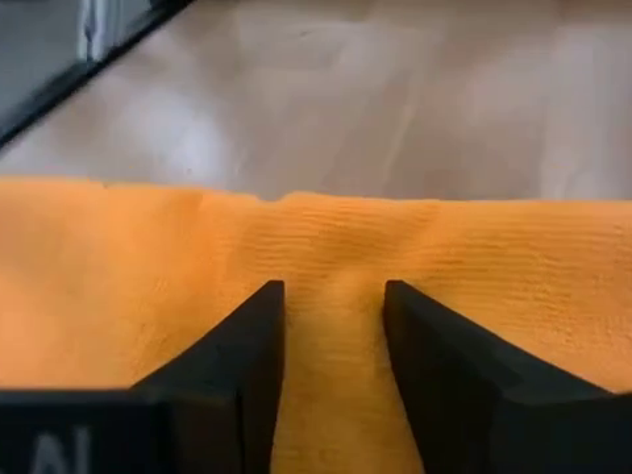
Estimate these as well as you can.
What left-right and up-down translation of the end effector aligns it with the flat orange towel near <331, 265>, leaving depth alone (m)? Positive means right and down.
-0.002, -0.007
How far should the end effector advance along its axis to be level with the flat orange towel near <331, 265> (m)?
0.012
